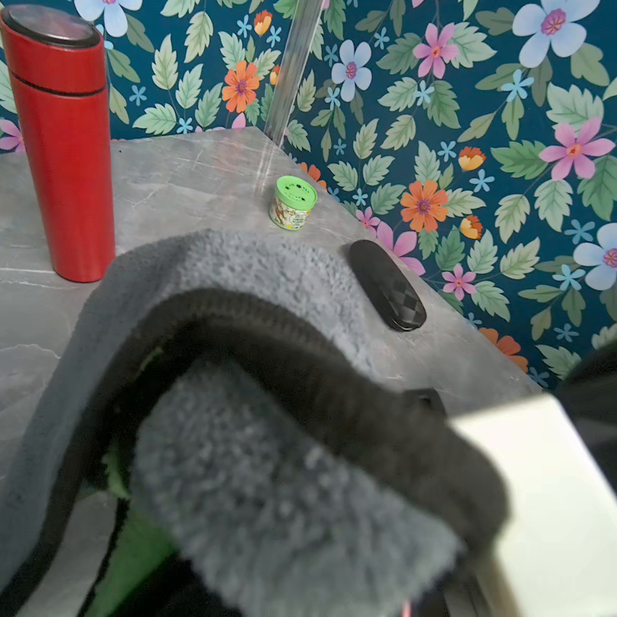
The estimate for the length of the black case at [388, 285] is 15.7 cm.
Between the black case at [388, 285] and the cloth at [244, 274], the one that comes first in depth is the cloth.
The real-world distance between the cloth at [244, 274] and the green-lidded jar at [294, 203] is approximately 45.4 cm.
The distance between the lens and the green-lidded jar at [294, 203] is 50.1 cm.
